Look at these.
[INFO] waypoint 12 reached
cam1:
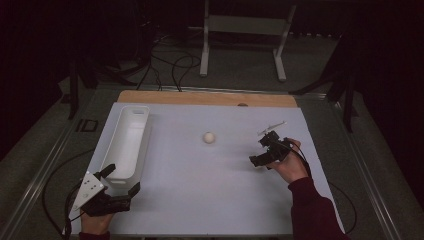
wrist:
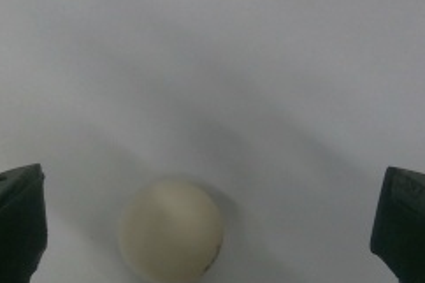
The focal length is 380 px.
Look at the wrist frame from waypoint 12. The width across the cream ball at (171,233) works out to 3.5 cm.
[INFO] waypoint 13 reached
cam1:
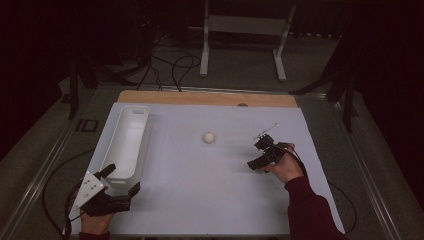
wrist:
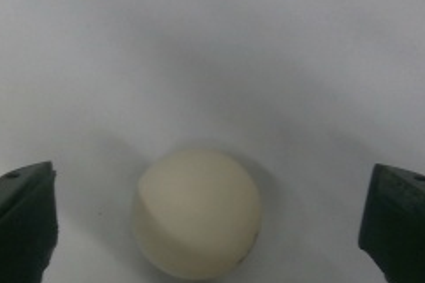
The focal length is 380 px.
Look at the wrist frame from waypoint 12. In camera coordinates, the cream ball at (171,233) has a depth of 13.1 cm.
